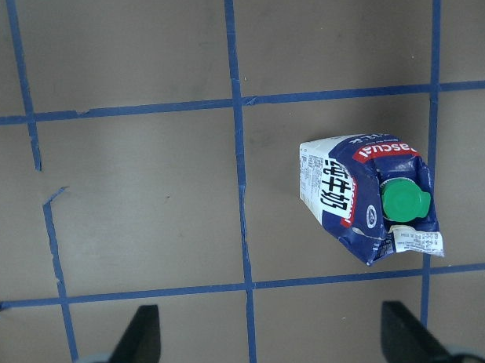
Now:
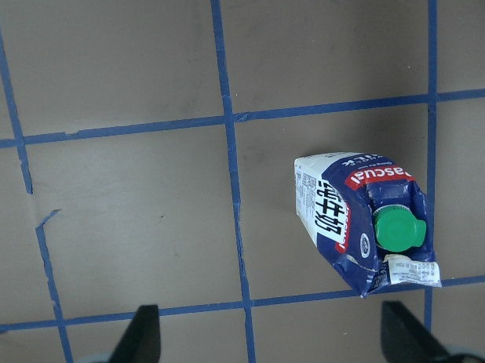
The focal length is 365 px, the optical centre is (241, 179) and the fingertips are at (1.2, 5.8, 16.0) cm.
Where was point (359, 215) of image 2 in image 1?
[367, 188]
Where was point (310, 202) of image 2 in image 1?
[316, 182]
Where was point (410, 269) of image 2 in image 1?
[415, 239]
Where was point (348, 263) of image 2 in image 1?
[354, 235]
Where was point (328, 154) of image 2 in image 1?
[333, 137]
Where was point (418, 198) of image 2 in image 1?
[423, 172]
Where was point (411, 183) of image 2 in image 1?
[417, 158]
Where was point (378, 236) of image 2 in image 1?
[384, 206]
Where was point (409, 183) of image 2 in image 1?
[414, 159]
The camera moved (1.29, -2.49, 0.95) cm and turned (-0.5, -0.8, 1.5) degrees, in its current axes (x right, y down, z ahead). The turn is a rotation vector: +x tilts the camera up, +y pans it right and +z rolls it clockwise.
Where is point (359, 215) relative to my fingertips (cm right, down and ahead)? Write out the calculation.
Same point in image 1: (367, 188)
Lens distortion: small
With the camera's turn undone = (367, 188) rotated by (0.5, 0.8, -1.5) degrees = (373, 181)
Shift in y = 181 - 215 = -34 px
Pixels from centre = 181 - 179 = 2 px
Depth = (focal length * move down - pixels from centre * move ahead) / shift = (365 * (-2.49) - 2 * 0.95) / (-34) = (-908.85 - 1.9) / (-34) = -910.75 / (-34) = 26.8 cm
Right of the camera = (x - centre x) * depth / focal length = (359 - 241) * 26.8 / 365 = 8.7 cm
Down from the camera = (y - centre y) * depth / focal length = (215 - 179) * 26.8 / 365 = 2.6 cm
Offset = (right, down, depth) - fingertips = (8.7, 2.6, 26.8) - (1.2, 5.8, 16.0) = (7.5, -3.2, 10.8) cm
Would closing now pinch that exact spot? no
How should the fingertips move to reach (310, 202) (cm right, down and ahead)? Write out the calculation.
Same point in image 1: (316, 182)
Lens distortion: small
With the camera's turn undone = (316, 182) rotated by (0.5, 0.8, -1.5) degrees = (321, 177)
Shift in y = 177 - 202 = -25 px
Pixels from centre = 177 - 179 = -2 px
Depth = (focal length * move down - pixels from centre * move ahead) / shift = (365 * (-2.49) - (-2) * 0.95) / (-25) = (-908.85 - (-1.9)) / (-25) = -906.95 / (-25) = 36.3 cm
Right of the camera = (x - centre x) * depth / focal length = (310 - 241) * 36.3 / 365 = 6.9 cm
Down from the camera = (y - centre y) * depth / focal length = (202 - 179) * 36.3 / 365 = 2.3 cm
Offset = (right, down, depth) - fingertips = (6.9, 2.3, 36.3) - (1.2, 5.8, 16.0) = (5.7, -3.5, 20.3) cm
Would closing now pinch that exact spot? no
